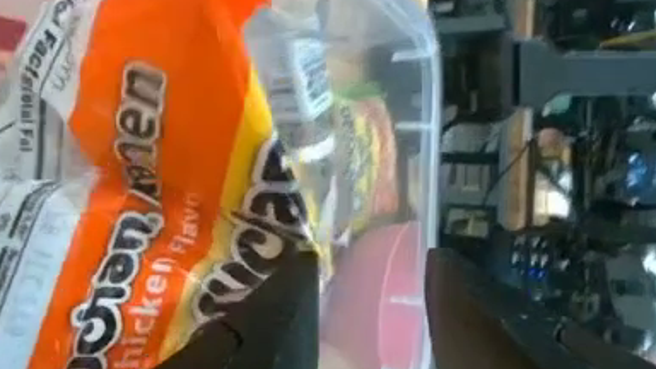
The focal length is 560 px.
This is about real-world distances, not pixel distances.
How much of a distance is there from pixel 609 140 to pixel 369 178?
2260 mm

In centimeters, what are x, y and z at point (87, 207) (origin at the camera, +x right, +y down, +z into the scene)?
(-4.8, 0.5, 10.9)

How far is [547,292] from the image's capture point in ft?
6.38

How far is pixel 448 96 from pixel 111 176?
51.8cm

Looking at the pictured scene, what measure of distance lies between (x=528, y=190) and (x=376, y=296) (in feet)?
5.66

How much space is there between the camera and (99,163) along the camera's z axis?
0.11m

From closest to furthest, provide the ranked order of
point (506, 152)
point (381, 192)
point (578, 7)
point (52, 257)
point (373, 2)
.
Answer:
point (52, 257), point (373, 2), point (381, 192), point (506, 152), point (578, 7)

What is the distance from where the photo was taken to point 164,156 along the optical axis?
4.42 inches

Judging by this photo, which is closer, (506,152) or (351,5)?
(351,5)

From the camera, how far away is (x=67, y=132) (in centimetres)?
11.5

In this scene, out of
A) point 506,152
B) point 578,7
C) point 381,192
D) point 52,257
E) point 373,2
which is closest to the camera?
point 52,257

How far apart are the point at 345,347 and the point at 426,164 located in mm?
101

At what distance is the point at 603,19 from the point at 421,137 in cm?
483.3

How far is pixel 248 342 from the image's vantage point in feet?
0.22

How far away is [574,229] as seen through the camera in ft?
6.13

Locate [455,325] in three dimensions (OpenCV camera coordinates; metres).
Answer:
(0.020, 0.022, 0.088)

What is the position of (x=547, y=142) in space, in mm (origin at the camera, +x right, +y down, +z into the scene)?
(773, -148, 1944)

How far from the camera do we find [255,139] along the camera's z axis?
10.8 centimetres

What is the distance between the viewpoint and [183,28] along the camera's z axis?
0.11 metres

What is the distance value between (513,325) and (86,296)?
8.0 cm

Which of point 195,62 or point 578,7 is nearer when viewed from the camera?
point 195,62

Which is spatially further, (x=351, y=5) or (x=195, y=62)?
(x=351, y=5)

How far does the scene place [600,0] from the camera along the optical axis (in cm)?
438.2
